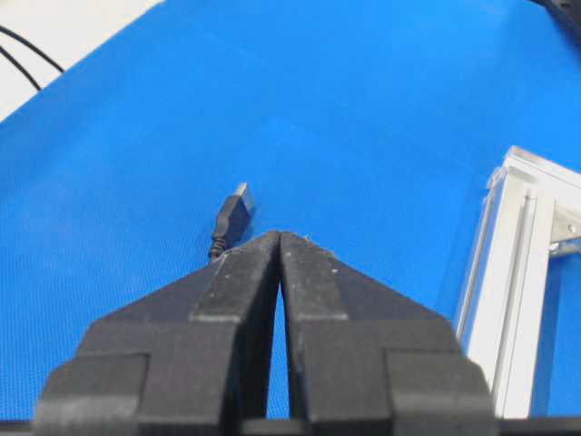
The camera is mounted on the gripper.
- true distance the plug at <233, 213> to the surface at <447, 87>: 8.0 inches
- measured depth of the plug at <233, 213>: 10.6 inches
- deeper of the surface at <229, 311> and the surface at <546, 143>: the surface at <546, 143>
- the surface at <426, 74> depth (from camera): 15.8 inches
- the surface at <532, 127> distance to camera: 15.0 inches
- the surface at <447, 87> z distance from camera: 15.7 inches
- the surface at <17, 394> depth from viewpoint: 8.5 inches
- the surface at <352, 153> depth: 13.4 inches
